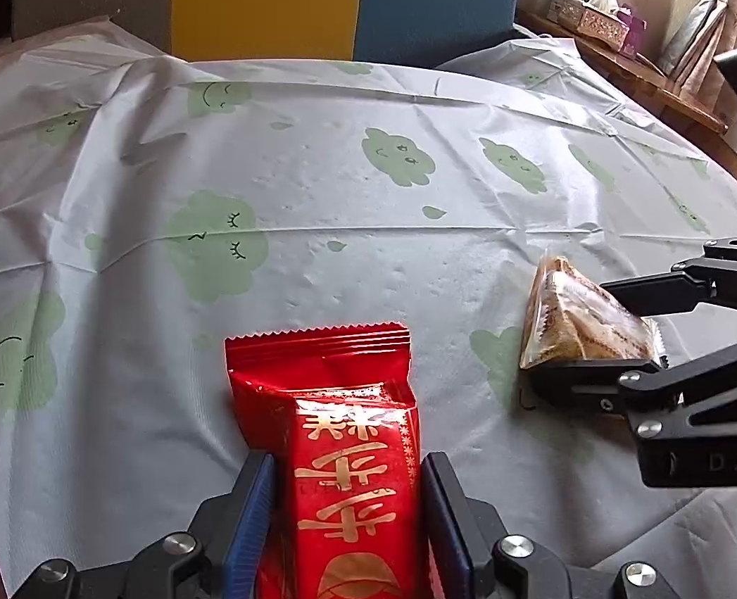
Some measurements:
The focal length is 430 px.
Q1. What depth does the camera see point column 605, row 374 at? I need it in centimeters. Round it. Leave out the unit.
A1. 13

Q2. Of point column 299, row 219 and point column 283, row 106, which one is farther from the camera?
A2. point column 283, row 106

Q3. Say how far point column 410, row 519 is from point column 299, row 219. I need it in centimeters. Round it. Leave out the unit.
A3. 14

